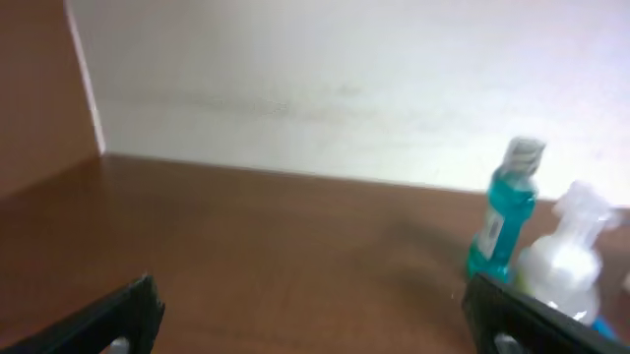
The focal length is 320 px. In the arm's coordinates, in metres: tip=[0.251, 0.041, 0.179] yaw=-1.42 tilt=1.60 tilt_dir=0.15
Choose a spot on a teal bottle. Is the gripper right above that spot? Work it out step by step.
Teal bottle: pixel (502, 221)
Going straight down, the gripper lands: below the picture
Offset right in the picture ≈ 0.211 m
Offset up in the picture ≈ 0.223 m
Picture right, in the arm's axes = (cos(yaw), sin(yaw)) = (cos(-1.42), sin(-1.42)) = (0.150, -0.989)
Picture up, in the arm's axes = (-sin(yaw), cos(yaw)) = (0.989, 0.150)
Move = offset right × picture right + offset up × picture up = 0.211 × (0.150, -0.989) + 0.223 × (0.989, 0.150) = (0.252, -0.175) m
New position = tip + move = (0.251, 0.041) + (0.252, -0.175) = (0.503, -0.134) m
Length of the move = √(0.252² + (-0.175)²) = 0.307 m
Lined up (within 0.02 m)? 0.307 ≥ 0.02, so no
